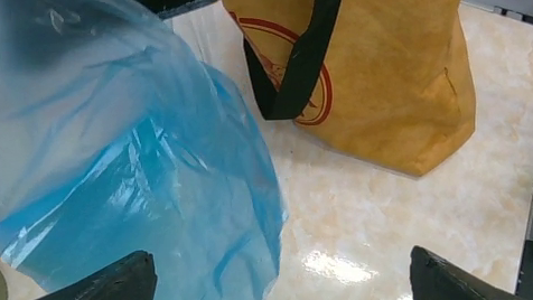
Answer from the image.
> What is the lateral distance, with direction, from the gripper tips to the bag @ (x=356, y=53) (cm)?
6.7 centimeters right
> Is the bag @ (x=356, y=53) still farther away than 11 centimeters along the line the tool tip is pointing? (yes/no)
Yes
